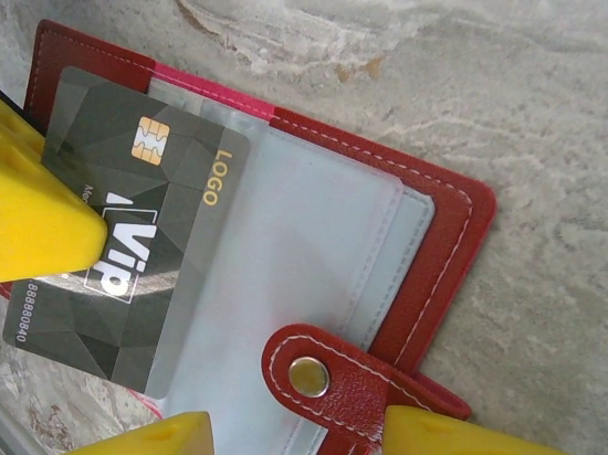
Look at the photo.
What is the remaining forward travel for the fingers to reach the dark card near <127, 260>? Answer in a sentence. Counting only the direction the gripper points, the dark card near <127, 260> is ahead of the jaw tips by 4.1 cm.
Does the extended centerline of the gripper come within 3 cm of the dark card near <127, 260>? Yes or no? No.
